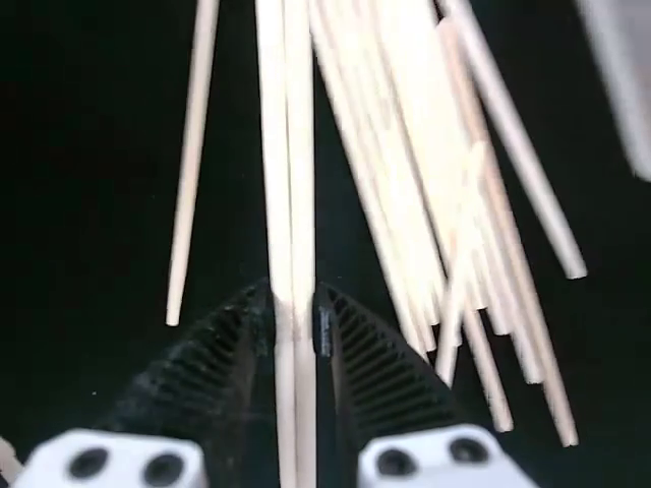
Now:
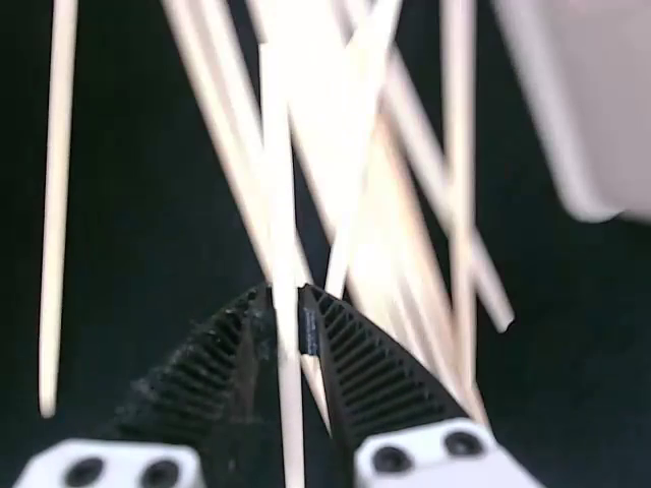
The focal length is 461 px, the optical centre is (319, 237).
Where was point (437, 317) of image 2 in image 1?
[512, 261]
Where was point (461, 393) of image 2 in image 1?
[534, 335]
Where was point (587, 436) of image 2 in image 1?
out of view
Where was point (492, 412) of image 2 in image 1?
[563, 354]
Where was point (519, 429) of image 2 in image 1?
[588, 371]
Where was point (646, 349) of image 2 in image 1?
out of view
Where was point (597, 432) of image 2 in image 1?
out of view
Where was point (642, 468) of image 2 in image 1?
out of view
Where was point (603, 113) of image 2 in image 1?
out of view
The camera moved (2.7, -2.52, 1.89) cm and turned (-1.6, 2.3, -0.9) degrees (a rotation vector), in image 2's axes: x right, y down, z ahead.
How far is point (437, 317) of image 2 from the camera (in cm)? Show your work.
In image 1: (512, 261)
Lens distortion: small
Without the rotation = (512, 261) rotated by (1.6, -2.3, 0.9) degrees = (490, 251)
Parallax in y = 251 - 317 = -66 px
Pixels from centre = 251 - 237 = 14 px
Depth = (focal length × move down - pixels from centre × move ahead) / parallax = (461 × (-2.52) - 14 × 1.89) / (-66) = (-1161.72 - 26.46) / (-66) = -1188.18 / (-66) = 18.0 cm
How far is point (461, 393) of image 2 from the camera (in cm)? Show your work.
In image 1: (534, 335)
Lens distortion: small
Without the rotation = (534, 335) rotated by (1.6, -2.3, 0.9) degrees = (509, 323)
Parallax in y = 323 - 393 = -70 px
Pixels from centre = 323 - 237 = 86 px
Depth = (focal length × move down - pixels from centre × move ahead) / parallax = (461 × (-2.52) - 86 × 1.89) / (-70) = (-1161.72 - 162.54) / (-70) = -1324.26 / (-70) = 18.9 cm
